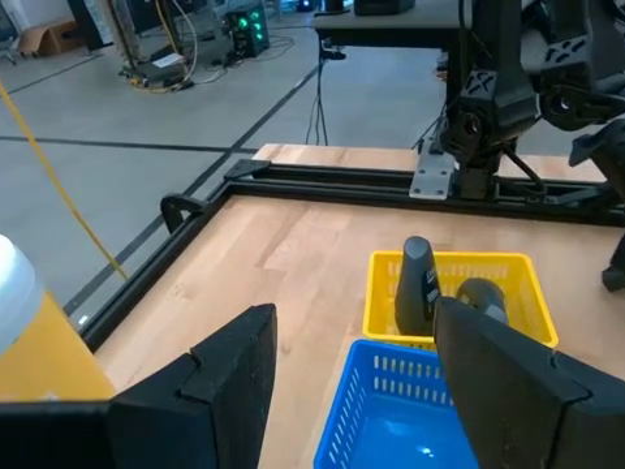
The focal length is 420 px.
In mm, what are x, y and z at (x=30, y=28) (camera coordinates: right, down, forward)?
(-3507, -2566, 5231)

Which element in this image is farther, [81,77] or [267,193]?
[81,77]

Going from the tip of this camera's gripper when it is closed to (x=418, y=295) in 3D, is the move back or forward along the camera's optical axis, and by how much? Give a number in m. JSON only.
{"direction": "forward", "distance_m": 0.245}

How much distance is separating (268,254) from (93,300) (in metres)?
1.539

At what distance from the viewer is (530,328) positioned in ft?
1.178

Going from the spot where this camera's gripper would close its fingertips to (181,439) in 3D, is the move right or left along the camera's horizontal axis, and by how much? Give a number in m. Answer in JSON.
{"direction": "left", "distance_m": 0.026}

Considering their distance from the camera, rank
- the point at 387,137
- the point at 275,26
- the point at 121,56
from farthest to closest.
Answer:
the point at 275,26 > the point at 121,56 > the point at 387,137

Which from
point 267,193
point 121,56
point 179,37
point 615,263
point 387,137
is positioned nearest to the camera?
point 615,263

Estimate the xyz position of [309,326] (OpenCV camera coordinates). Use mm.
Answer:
(-4, 96, 438)

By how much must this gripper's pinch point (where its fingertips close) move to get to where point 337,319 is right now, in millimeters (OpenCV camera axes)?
(16, 69, 331)

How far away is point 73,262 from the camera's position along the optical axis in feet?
6.619

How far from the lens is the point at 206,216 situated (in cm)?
61.0

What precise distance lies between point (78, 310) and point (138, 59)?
3558 mm

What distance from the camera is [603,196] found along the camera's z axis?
1.619ft

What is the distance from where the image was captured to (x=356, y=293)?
1.539ft

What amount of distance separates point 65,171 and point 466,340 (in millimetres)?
3302

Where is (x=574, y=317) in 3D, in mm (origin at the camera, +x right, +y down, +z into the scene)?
(256, 81, 407)

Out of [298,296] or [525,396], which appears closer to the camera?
[525,396]

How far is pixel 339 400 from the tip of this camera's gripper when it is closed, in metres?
0.218

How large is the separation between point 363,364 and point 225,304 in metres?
0.195

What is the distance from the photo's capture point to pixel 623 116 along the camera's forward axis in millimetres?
362

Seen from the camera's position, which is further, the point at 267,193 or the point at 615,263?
the point at 267,193

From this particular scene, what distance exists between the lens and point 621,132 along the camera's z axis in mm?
349

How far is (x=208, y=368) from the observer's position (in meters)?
0.068

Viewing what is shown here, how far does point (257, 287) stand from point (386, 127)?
8.096 feet

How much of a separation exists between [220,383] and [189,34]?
4970 millimetres

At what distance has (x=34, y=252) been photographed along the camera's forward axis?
7.004 ft
